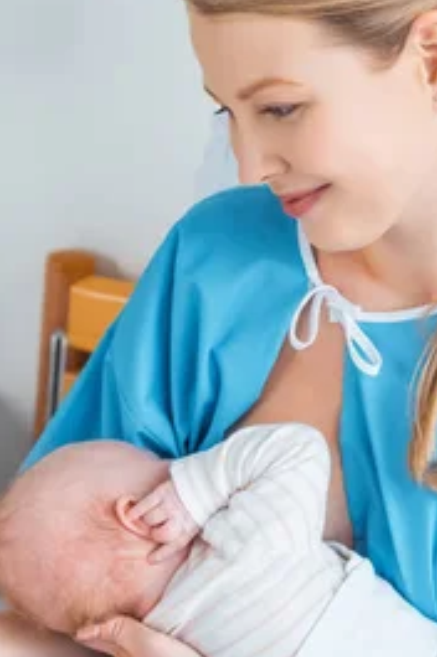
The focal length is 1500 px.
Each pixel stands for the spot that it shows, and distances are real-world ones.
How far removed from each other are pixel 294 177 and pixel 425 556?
34cm

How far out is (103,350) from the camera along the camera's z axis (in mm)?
1516

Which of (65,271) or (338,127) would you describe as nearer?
(338,127)

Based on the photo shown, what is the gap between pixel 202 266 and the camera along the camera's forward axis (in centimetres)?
141

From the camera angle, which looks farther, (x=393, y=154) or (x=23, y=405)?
(x=23, y=405)

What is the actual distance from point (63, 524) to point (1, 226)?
72cm

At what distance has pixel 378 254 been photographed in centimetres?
131

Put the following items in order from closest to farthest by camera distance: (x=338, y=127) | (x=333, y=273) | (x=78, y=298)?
(x=338, y=127)
(x=333, y=273)
(x=78, y=298)

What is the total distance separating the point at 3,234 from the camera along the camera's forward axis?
1915mm

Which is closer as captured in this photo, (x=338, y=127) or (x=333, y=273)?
(x=338, y=127)

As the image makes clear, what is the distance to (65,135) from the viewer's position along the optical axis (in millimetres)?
1829

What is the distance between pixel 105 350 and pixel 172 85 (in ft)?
1.29

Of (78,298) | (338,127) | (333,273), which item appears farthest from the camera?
(78,298)

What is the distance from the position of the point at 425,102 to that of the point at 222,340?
0.34m

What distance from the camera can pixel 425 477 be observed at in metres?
1.24

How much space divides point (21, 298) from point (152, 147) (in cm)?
30

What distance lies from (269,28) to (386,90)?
0.10 metres

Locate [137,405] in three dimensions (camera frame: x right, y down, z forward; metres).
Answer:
(-0.08, 0.07, 1.41)

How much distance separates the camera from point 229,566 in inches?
47.9

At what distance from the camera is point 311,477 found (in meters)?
1.25

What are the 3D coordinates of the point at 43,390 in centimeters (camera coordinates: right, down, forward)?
(-22, 8, 188)

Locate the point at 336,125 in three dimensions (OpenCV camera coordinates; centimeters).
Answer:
(9, -15, 112)

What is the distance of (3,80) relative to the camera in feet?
6.03
